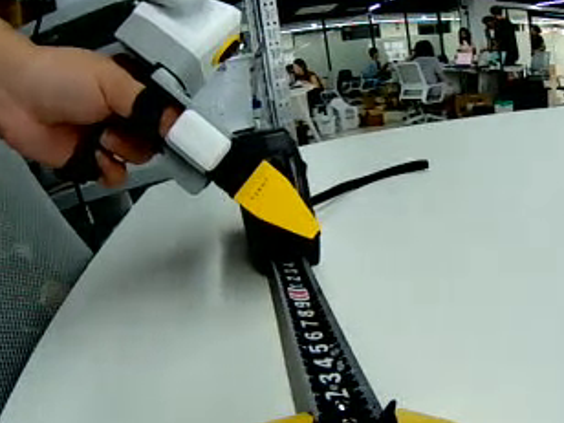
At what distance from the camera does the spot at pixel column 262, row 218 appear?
22.2 centimeters
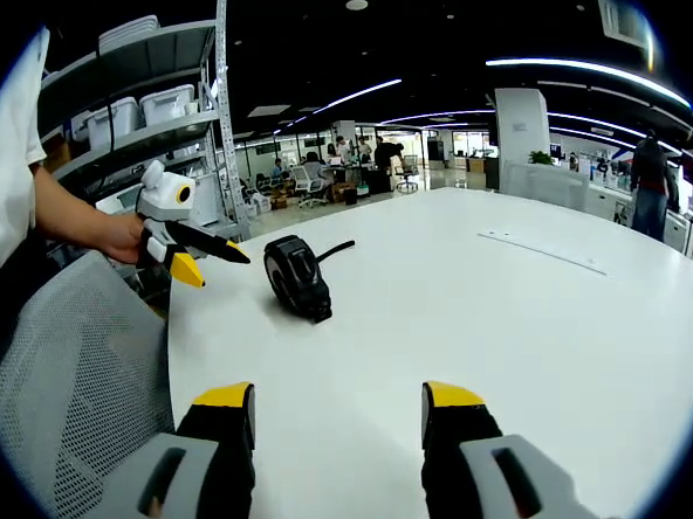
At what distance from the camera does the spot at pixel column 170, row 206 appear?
26.7 centimeters
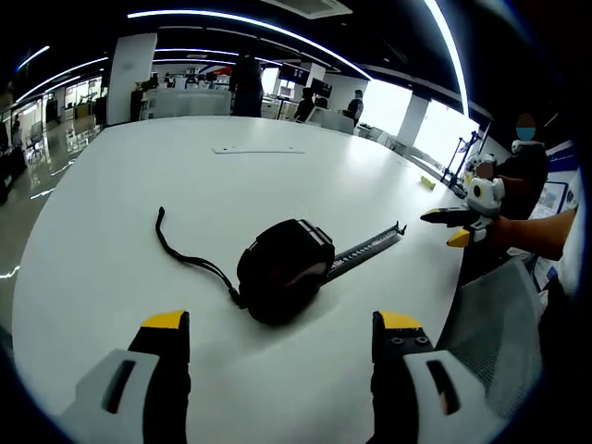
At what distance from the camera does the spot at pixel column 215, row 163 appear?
39.5 centimeters
